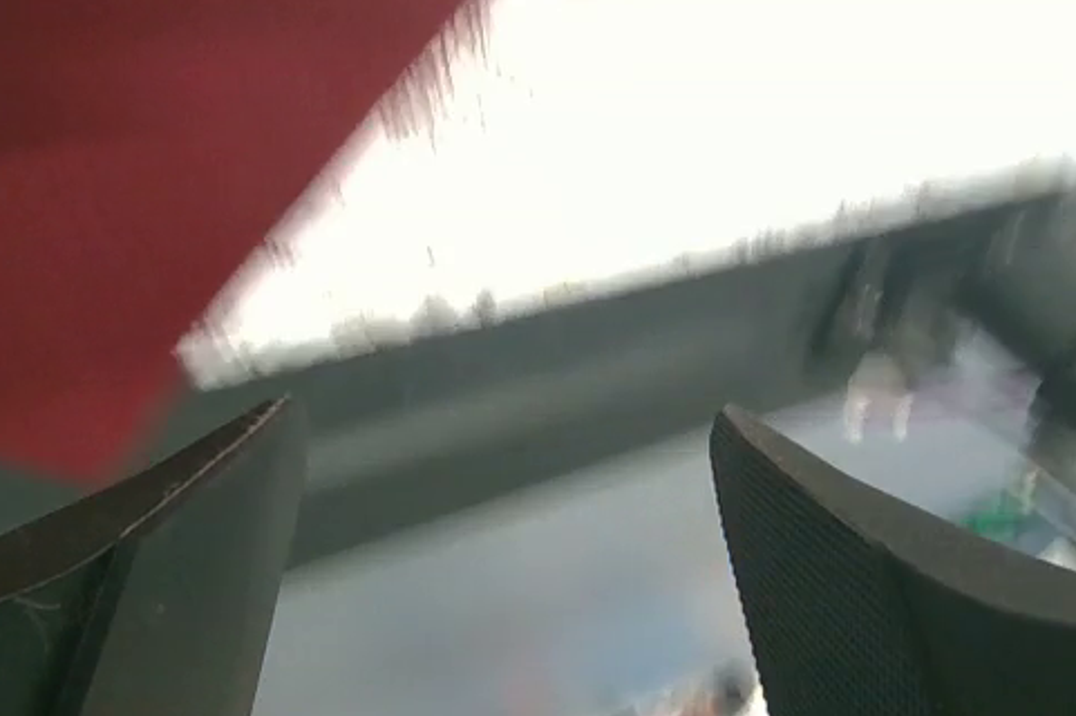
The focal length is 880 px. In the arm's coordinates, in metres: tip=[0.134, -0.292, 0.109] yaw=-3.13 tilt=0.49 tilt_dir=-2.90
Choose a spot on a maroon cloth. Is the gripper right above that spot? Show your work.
Maroon cloth: pixel (115, 1)
Spot straight below the gripper: (320, 145)
Error right in the picture ≈ -0.034 m
Error up in the picture ≈ 0.044 m
Picture right, in the arm's axes = (cos(yaw), sin(yaw)) = (cos(-3.13), sin(-3.13)) = (-1.000, -0.012)
Picture up, in the arm's axes = (-sin(yaw), cos(yaw)) = (0.012, -1.000)
Move = error right × picture right + error up × picture up = -0.034 × (-1.000, -0.012) + 0.044 × (0.012, -1.000) = (0.035, -0.044) m
New position = tip + move = (0.134, -0.292) + (0.035, -0.044) = (0.169, -0.336) m
Length of the move = √(0.035² + (-0.044)²) = 0.056 m
Lined up (within 0.02 m)? 0.056 ≥ 0.02, so no
